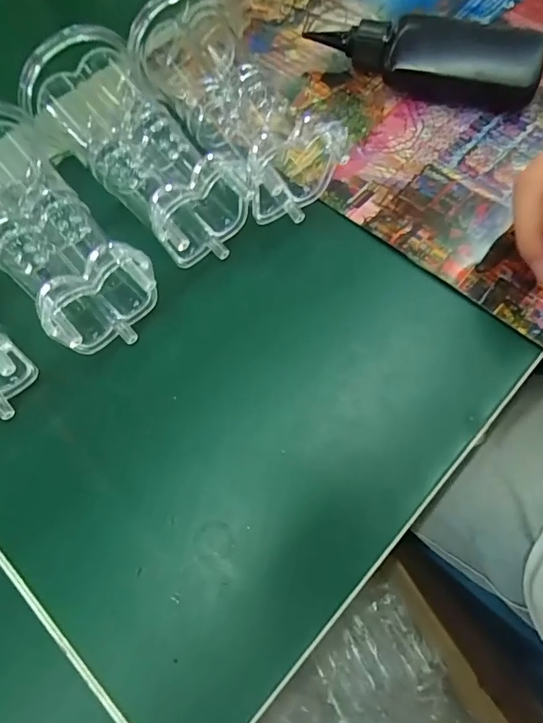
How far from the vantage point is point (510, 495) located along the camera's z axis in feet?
1.157

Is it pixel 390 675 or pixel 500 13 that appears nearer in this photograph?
pixel 500 13

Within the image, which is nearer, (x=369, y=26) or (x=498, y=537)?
(x=369, y=26)

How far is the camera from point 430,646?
0.689 m

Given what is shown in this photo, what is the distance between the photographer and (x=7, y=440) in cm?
22.3

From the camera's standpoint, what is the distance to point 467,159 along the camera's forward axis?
0.274m

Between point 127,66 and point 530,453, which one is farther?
point 530,453

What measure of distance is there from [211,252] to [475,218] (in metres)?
0.147

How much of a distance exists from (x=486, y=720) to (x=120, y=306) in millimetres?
774

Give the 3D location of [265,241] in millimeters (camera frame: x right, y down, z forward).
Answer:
(-3, -67, 259)

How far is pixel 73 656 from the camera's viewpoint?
7.33 inches

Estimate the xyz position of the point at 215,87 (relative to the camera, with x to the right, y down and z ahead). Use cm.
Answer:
(-3.0, -14.7, 24.9)

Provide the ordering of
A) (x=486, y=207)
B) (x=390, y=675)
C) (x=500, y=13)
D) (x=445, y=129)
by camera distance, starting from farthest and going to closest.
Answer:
(x=390, y=675) → (x=500, y=13) → (x=445, y=129) → (x=486, y=207)

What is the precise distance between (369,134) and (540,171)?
4.47 inches

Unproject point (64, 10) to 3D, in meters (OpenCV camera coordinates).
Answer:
(-0.272, -0.462, 0.609)

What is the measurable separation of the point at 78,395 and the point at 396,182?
21.2 centimetres

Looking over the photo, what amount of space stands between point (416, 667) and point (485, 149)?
27.76 inches

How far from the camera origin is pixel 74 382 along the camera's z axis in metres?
0.234

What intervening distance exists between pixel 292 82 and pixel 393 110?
0.233 feet

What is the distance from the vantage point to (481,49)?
289 mm

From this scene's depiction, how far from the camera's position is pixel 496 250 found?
0.246 meters

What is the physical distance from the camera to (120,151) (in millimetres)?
244

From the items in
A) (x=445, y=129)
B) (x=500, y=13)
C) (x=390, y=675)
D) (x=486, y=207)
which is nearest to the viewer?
(x=486, y=207)
